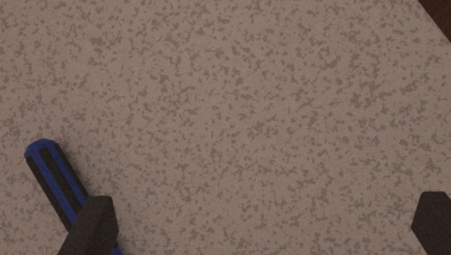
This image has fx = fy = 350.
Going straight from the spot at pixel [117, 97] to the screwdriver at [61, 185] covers 47 mm.
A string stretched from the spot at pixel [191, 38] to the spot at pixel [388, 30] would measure 90 mm.
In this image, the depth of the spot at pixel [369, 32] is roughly 159 mm.
